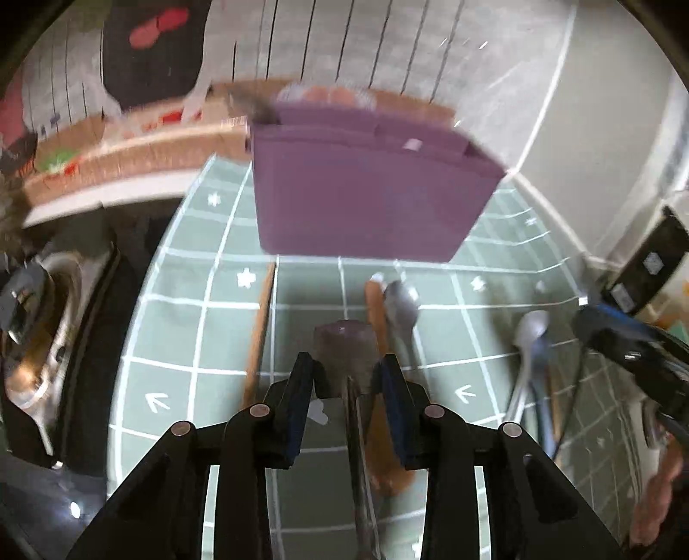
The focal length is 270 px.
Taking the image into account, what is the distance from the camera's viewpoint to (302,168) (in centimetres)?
14.8

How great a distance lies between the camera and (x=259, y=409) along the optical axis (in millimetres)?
77

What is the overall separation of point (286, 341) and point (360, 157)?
4.86 inches

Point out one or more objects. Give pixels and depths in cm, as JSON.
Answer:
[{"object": "wooden-handled utensil", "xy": [375, 310], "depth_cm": 18.3}, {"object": "purple utensil caddy", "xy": [370, 194], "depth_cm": 16.9}, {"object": "dark spatula-like utensil", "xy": [342, 345], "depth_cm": 12.3}, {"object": "small metal spoon", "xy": [401, 302], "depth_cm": 19.0}, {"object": "wooden chopstick", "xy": [259, 332], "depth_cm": 16.4}]

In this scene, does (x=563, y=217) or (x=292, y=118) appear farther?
(x=563, y=217)

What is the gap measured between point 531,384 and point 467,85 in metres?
0.350

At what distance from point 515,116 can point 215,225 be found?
41.9 centimetres

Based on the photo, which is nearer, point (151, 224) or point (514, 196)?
point (151, 224)

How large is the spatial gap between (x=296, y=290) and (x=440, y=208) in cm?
12.4

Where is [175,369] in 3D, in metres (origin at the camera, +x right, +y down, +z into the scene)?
(-0.106, 0.049, 0.135)

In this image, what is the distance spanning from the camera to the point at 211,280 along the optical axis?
0.589ft

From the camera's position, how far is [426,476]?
12.1 cm

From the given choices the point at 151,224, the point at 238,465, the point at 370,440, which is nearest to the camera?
the point at 238,465

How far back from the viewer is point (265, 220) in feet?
0.597

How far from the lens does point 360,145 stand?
0.139 metres

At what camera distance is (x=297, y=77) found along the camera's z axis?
0.227 metres

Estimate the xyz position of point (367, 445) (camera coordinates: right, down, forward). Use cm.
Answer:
(1.2, 8.6, 12.9)

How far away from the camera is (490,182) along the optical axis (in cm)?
16.6
